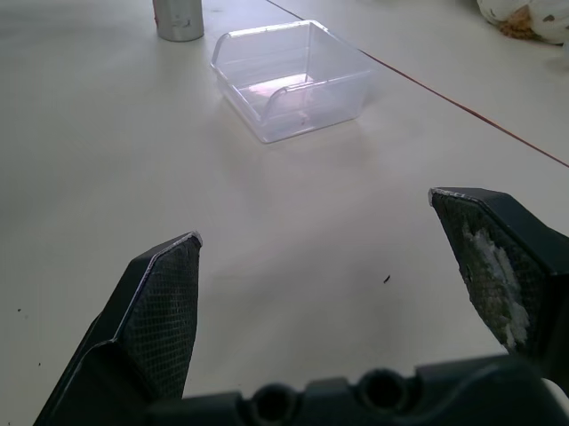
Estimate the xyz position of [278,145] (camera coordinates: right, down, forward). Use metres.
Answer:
(-0.003, -0.043, 0.219)

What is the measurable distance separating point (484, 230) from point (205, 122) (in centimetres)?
19.2

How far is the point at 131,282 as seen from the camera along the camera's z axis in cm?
7.0

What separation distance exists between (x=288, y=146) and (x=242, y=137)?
0.030 m

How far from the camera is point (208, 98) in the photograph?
25.0 cm

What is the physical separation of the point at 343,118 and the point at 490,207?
17.7cm

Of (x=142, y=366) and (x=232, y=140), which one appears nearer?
(x=142, y=366)

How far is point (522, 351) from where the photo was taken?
0.209 feet

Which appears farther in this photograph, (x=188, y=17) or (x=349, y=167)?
(x=188, y=17)

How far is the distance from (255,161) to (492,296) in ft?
0.508

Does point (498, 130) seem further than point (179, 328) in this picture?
Yes

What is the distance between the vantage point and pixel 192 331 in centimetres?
8.4

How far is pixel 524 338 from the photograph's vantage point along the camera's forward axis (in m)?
0.063

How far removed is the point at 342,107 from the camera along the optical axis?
0.767 feet

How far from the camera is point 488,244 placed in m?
0.071

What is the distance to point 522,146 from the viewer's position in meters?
0.231

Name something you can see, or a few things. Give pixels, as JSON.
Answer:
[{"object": "box", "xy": [289, 79]}]

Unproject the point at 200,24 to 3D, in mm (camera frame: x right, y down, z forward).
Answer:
(-77, -176, 319)
